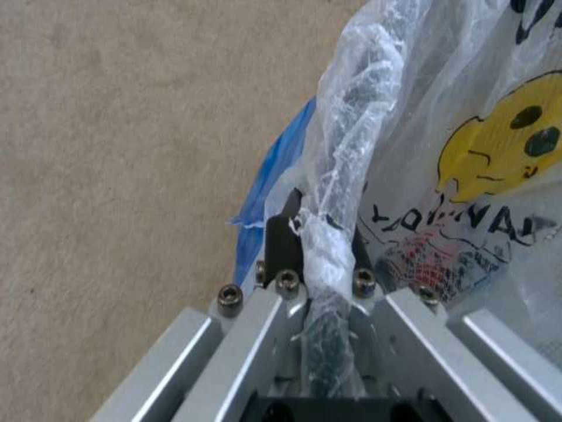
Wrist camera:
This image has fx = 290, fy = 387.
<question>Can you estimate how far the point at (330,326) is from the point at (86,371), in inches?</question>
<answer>approx 14.9 in</answer>
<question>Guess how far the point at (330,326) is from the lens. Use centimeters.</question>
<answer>About 9.4 cm.</answer>
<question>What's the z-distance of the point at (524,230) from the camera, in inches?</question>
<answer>That's 7.9 in.</answer>
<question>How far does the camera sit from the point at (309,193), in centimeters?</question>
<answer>Close to 11.1 cm.</answer>
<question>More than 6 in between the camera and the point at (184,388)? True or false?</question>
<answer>false</answer>
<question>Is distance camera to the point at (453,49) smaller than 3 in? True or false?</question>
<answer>false</answer>
